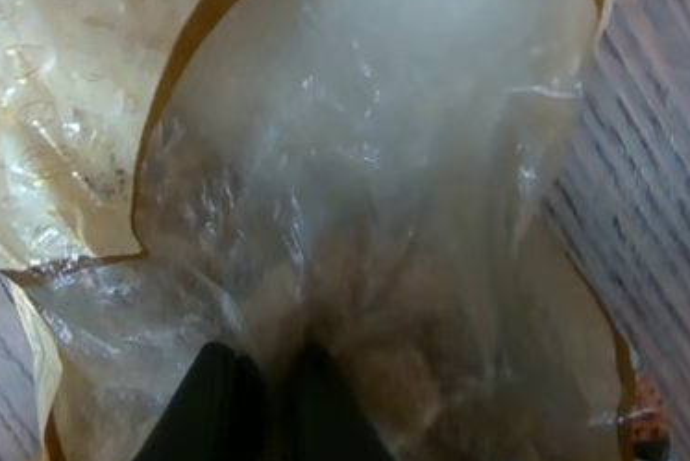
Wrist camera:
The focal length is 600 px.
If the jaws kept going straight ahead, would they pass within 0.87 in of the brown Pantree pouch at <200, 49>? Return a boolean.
false

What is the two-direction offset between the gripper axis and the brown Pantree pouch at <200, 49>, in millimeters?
12 left, 40 up

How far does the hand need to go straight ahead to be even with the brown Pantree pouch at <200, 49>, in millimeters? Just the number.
47

